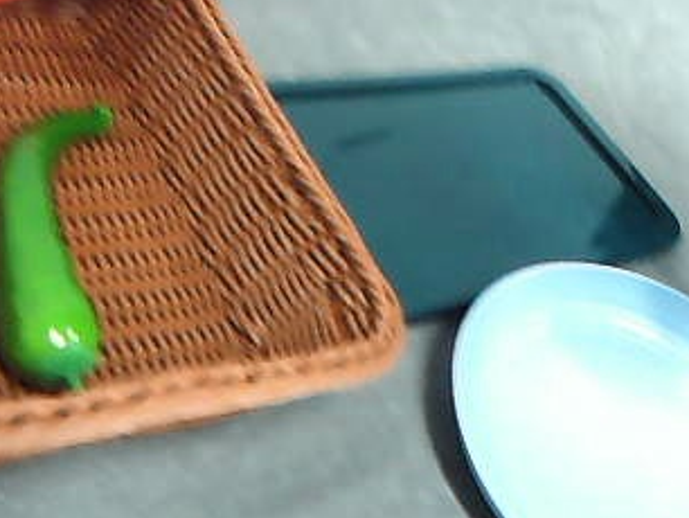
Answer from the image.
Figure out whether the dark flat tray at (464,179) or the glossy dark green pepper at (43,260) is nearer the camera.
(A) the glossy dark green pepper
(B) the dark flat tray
A

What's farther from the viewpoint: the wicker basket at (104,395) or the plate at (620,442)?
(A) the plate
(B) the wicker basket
A

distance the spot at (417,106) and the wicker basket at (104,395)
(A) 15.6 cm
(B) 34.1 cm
B

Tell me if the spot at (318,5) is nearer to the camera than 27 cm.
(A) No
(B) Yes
A

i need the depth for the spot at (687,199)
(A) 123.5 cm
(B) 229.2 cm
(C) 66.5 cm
C

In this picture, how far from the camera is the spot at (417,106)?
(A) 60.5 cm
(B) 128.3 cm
A

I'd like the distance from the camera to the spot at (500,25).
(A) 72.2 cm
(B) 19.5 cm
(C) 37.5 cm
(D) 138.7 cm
A

